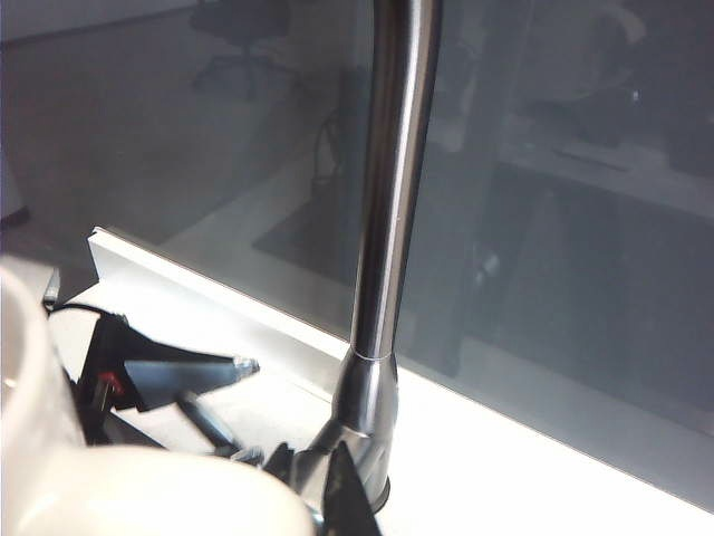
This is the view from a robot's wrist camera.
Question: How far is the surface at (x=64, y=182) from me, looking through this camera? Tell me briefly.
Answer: From where the picture was taken, the surface at (x=64, y=182) is about 50.1 centimetres away.

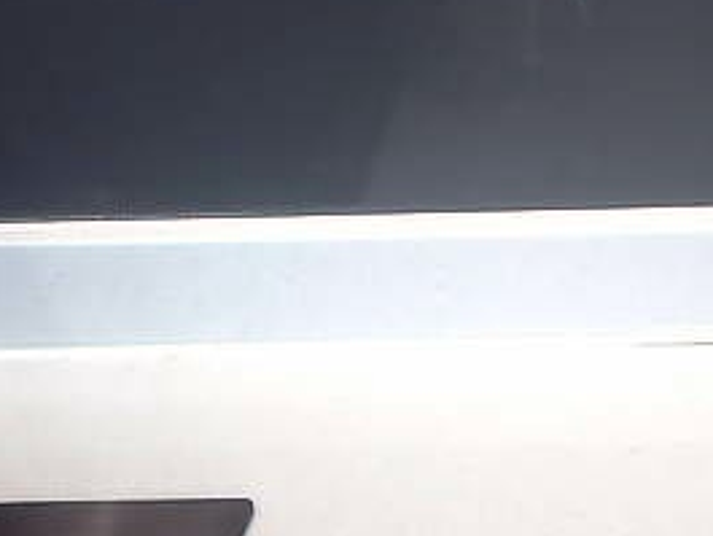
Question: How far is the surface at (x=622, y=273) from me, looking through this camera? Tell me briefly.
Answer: From where the picture was taken, the surface at (x=622, y=273) is about 49.5 centimetres away.

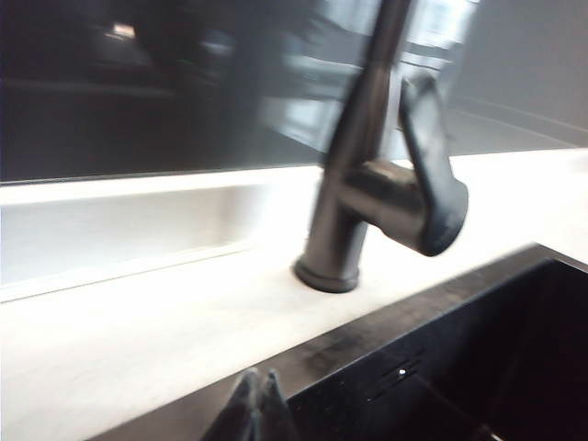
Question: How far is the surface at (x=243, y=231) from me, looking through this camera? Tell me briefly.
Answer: From where the picture was taken, the surface at (x=243, y=231) is about 31.7 centimetres away.

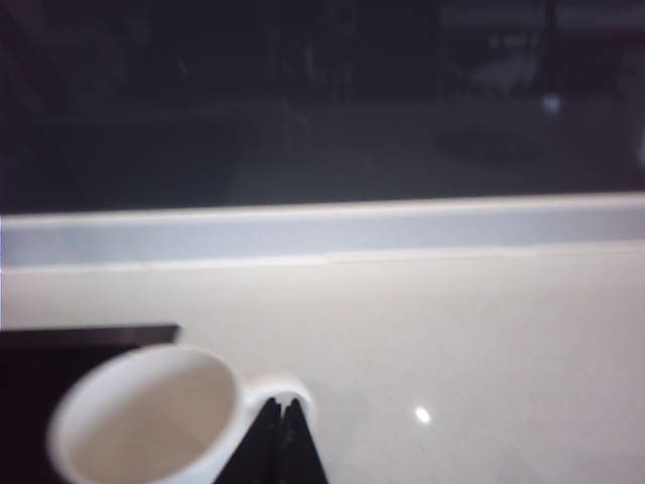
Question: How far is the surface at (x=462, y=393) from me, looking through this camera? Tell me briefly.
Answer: From where the picture was taken, the surface at (x=462, y=393) is about 33.6 centimetres away.

